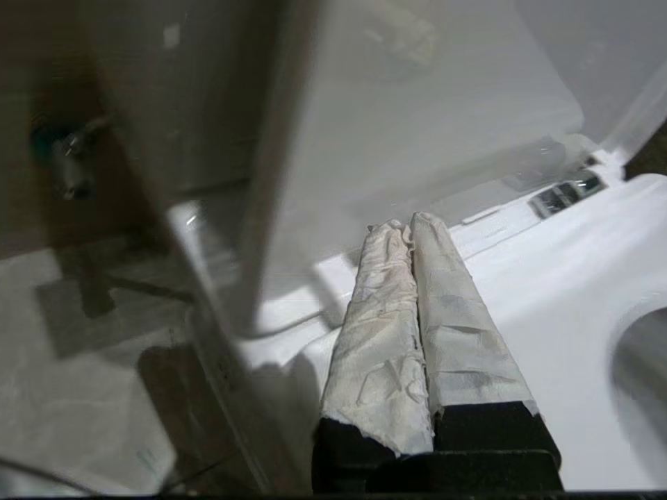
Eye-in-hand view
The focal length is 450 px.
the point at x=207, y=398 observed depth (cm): 61.0
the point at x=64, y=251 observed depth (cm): 66.0
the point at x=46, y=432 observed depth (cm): 54.5
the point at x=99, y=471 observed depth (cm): 53.8
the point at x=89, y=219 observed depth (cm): 63.8
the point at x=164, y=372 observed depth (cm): 61.3
